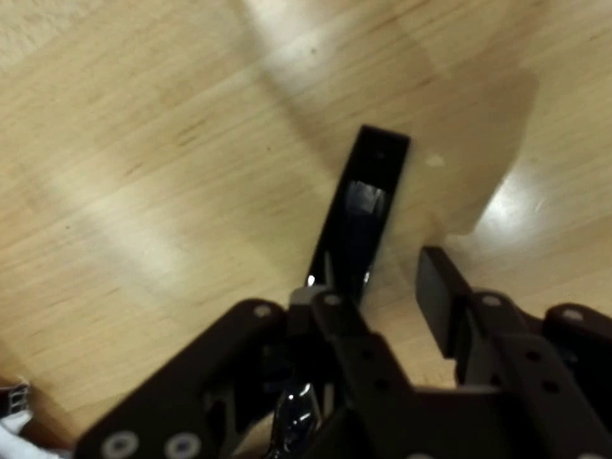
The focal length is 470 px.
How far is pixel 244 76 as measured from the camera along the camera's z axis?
0.14 meters

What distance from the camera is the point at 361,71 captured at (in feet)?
0.46

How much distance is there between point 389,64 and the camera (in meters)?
0.14

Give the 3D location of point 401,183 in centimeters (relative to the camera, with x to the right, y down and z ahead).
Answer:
(3.2, -1.5, 15.7)

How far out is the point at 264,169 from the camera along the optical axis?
0.16 meters

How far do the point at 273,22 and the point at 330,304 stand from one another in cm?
8.3

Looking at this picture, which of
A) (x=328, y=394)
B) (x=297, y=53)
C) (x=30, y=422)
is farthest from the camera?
(x=30, y=422)

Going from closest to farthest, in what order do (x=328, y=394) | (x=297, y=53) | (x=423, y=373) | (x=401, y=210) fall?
(x=328, y=394)
(x=297, y=53)
(x=401, y=210)
(x=423, y=373)

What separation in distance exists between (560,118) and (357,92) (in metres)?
0.06

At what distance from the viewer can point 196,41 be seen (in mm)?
140

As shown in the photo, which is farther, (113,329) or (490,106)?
(113,329)

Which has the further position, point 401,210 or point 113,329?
point 113,329

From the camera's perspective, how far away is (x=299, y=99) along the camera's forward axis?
14.6 centimetres

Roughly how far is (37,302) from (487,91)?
188 millimetres

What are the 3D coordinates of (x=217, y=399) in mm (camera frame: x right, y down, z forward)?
(-17, 33, 92)

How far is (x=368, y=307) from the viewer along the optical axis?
183mm

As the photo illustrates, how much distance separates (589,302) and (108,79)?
18.5 cm

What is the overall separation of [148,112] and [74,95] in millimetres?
24

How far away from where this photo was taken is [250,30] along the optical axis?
138mm

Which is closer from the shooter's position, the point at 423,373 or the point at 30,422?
the point at 423,373

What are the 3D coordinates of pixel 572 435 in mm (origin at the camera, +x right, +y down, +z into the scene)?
(41, 32, 73)

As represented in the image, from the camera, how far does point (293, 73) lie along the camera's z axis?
143mm

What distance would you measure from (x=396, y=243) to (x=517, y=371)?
0.264ft
